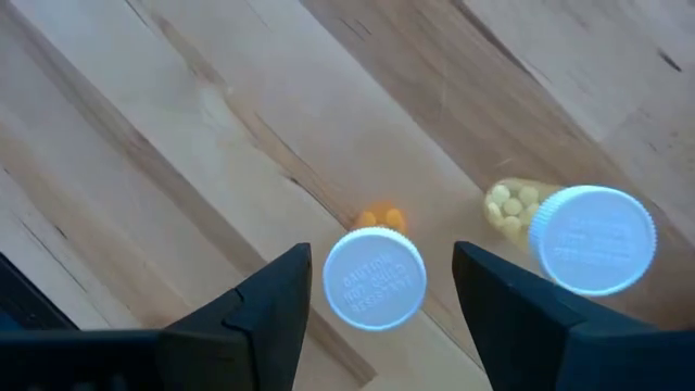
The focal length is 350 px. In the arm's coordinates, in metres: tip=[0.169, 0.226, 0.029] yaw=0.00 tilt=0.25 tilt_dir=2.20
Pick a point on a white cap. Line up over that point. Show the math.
White cap: pixel (375, 276)
Spot straight below the gripper: (387, 255)
Error right in the picture ≈ -0.002 m
Error up in the picture ≈ 0.002 m
Picture right, in the arm's axes = (cos(yaw), sin(yaw)) = (cos(0.00), sin(0.00)) = (1.000, 0.000)
Picture up, in the arm's axes = (-sin(yaw), cos(yaw)) = (0.000, 1.000)
Move = error right * picture right + error up * picture up = -0.002 * (1.000, 0.000) + 0.002 * (0.000, 1.000) = (-0.002, 0.002) m
New position = tip + move = (0.169, 0.226) + (-0.002, 0.002) = (0.167, 0.228) m
Distance to move = sqrt((-0.002)^2 + 0.002^2) = 0.003 m
Lined up to begin with (within 0.02 m)? 0.003 < 0.02, so yes
